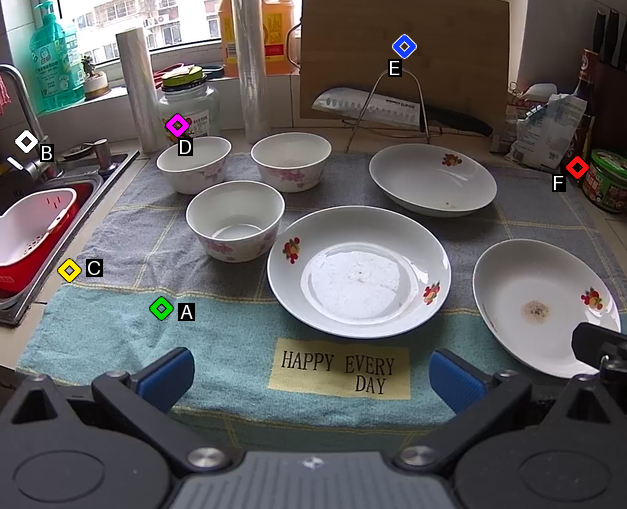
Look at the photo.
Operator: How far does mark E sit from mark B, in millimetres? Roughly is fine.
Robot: 828
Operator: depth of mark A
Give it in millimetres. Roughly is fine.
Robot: 340
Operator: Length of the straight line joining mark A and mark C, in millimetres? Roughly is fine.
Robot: 164
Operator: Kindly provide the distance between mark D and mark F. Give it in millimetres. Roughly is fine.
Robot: 704
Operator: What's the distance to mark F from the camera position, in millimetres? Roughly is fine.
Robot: 516
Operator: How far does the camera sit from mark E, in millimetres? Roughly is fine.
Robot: 490
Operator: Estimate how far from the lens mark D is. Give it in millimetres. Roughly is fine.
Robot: 542
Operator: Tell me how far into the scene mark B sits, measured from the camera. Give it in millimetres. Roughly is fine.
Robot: 623
